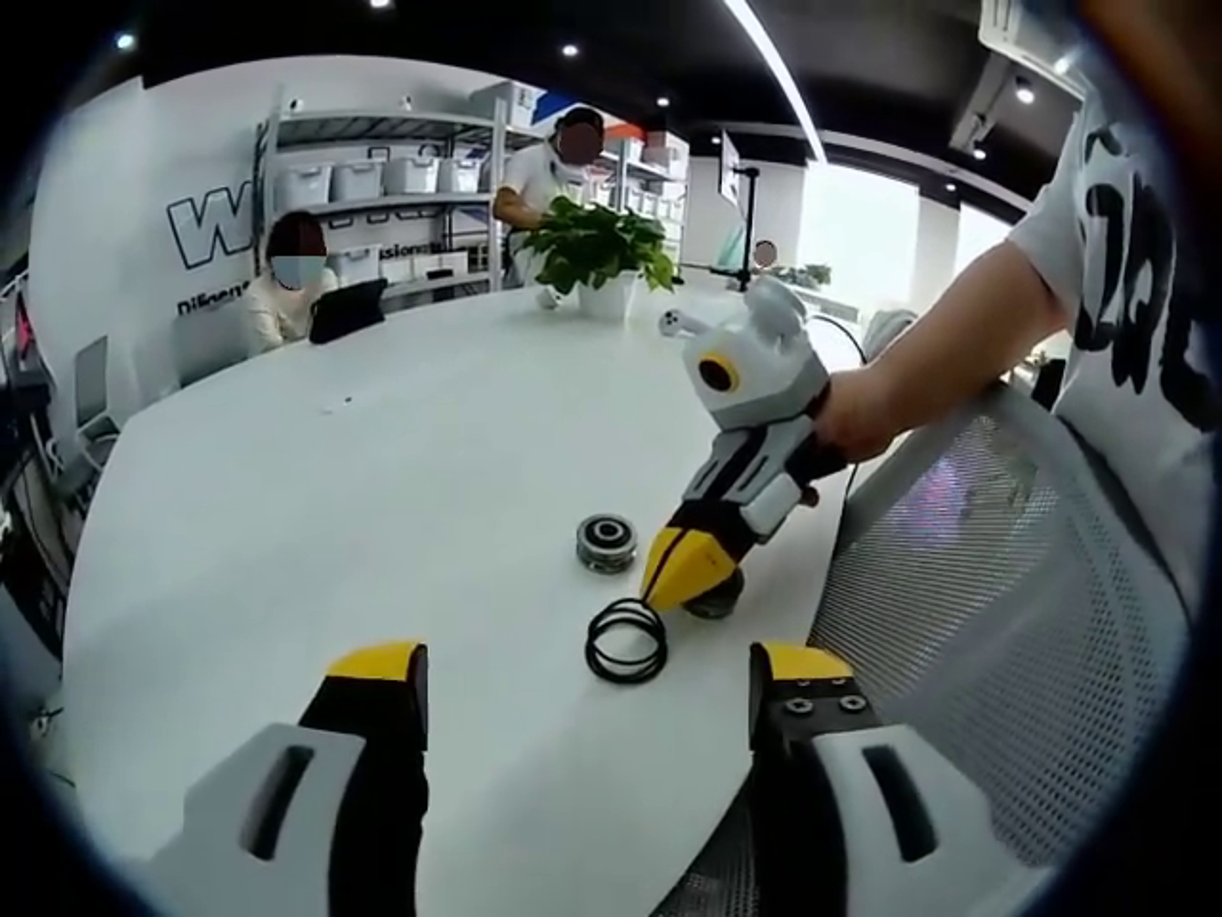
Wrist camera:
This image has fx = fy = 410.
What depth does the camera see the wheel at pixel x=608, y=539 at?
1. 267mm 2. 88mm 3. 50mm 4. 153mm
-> 1
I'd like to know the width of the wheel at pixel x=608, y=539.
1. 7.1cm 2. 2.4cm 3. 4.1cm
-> 3
